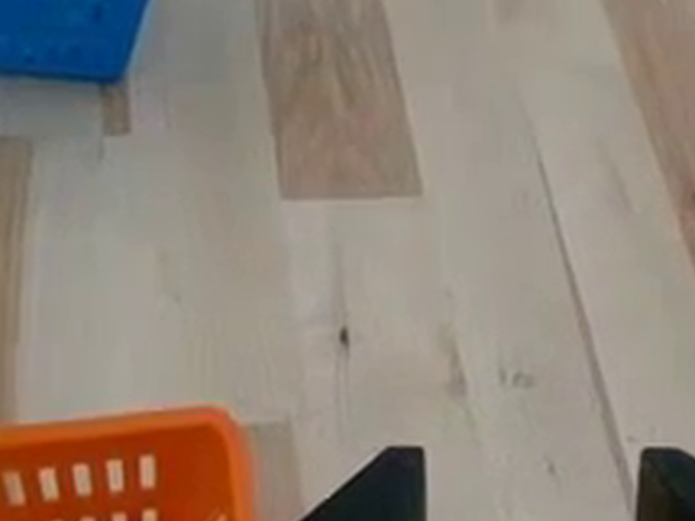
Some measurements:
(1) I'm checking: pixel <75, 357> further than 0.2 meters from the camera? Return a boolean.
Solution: true
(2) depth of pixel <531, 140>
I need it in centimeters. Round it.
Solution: Depth: 36 centimeters.
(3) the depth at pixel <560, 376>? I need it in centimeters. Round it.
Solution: It's 31 centimeters away.
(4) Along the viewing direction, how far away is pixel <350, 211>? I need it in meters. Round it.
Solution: The depth is 0.33 meters.
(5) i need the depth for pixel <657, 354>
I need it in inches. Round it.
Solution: Around 13 inches.
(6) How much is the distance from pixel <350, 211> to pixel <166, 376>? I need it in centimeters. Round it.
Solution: Looks like 8 centimeters.
